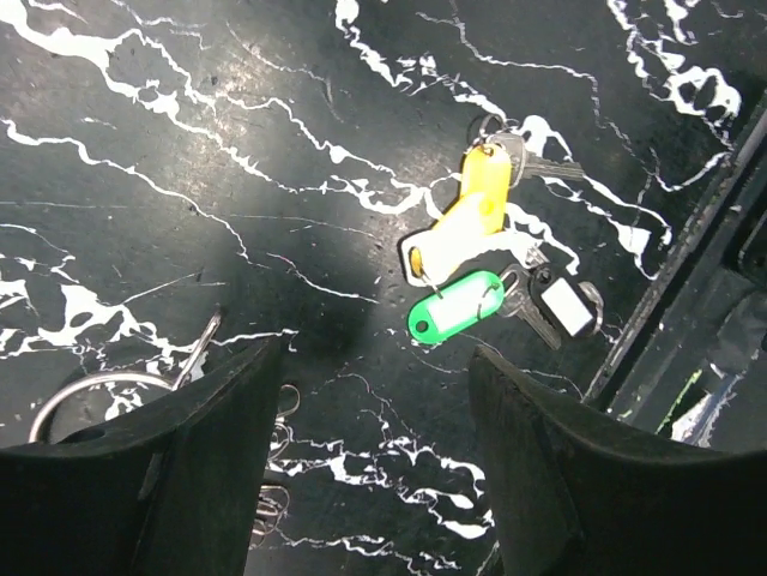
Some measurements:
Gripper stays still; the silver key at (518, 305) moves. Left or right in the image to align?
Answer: Left.
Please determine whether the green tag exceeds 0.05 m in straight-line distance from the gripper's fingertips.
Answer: Yes.
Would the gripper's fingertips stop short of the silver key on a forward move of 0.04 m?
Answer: Yes.
